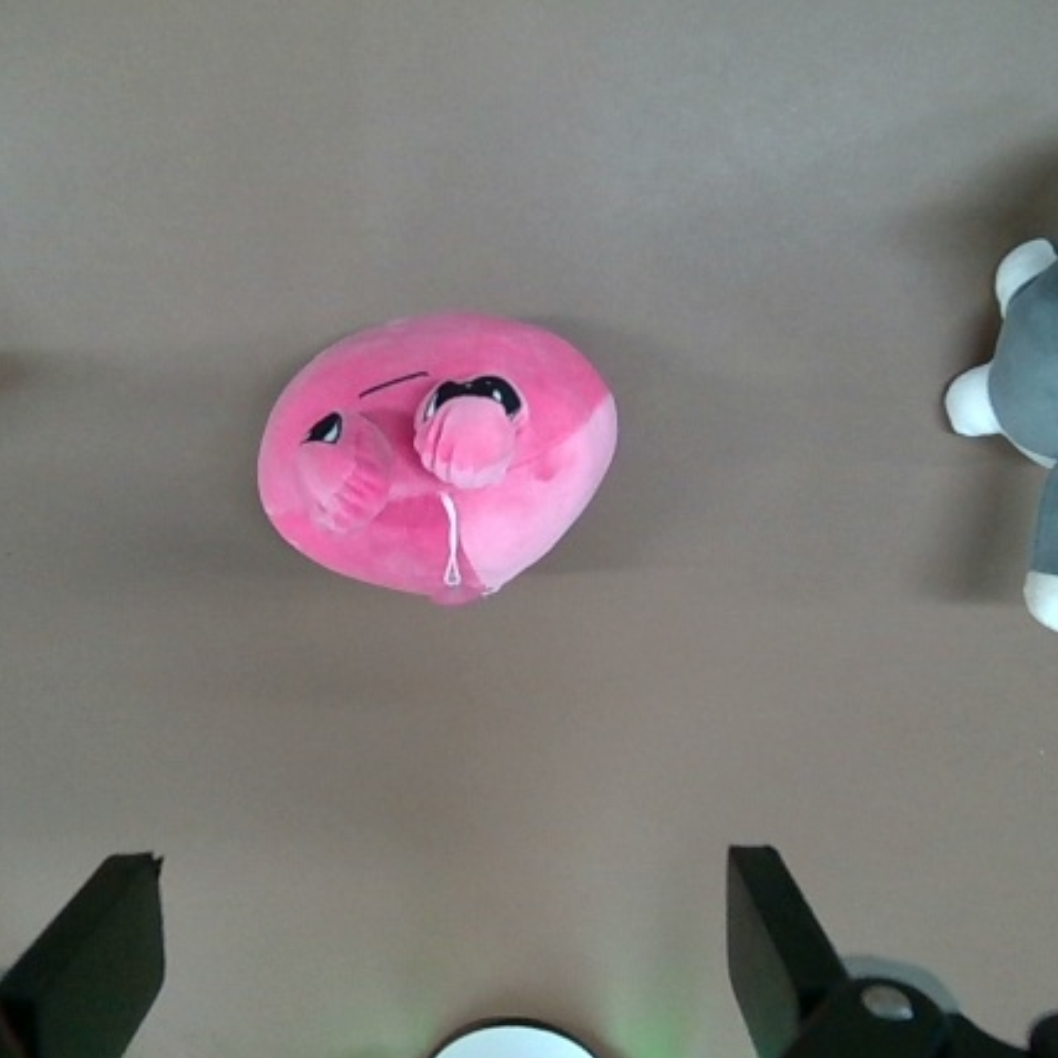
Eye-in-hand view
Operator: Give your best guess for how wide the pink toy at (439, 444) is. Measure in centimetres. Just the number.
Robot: 16.5
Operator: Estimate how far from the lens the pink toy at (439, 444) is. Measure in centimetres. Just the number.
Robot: 39.5
